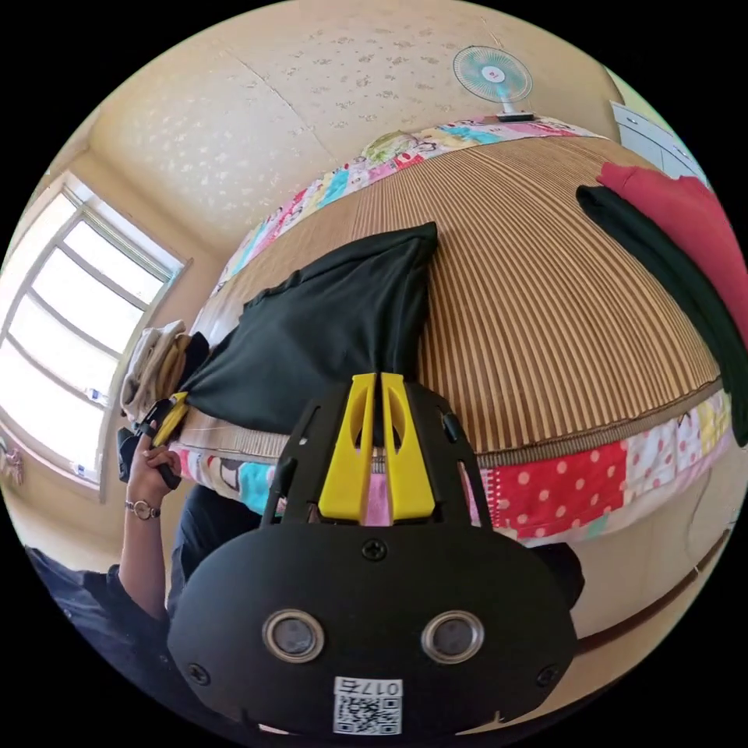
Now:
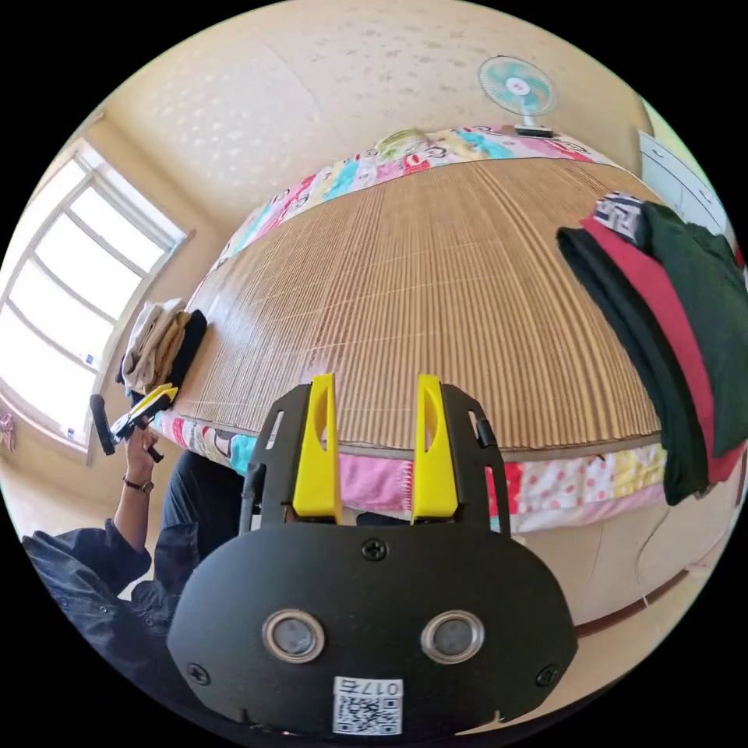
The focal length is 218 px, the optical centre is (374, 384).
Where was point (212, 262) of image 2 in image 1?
[211, 288]
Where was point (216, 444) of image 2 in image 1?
[223, 476]
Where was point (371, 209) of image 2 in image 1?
[368, 208]
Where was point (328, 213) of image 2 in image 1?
[324, 219]
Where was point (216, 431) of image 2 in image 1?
[222, 460]
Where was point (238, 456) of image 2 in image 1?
[247, 488]
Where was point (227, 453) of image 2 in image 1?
[235, 486]
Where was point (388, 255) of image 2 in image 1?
hidden
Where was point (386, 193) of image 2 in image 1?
[383, 190]
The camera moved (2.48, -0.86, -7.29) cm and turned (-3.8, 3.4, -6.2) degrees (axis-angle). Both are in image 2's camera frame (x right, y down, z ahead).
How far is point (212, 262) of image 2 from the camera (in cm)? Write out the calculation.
Same point in image 1: (211, 288)
Lens distortion: too large to triangulate
Depth ≈ 153.1 cm
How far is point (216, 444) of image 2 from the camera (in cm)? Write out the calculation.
Same point in image 1: (223, 476)
Lens distortion: too large to triangulate
Depth ≈ 41.4 cm
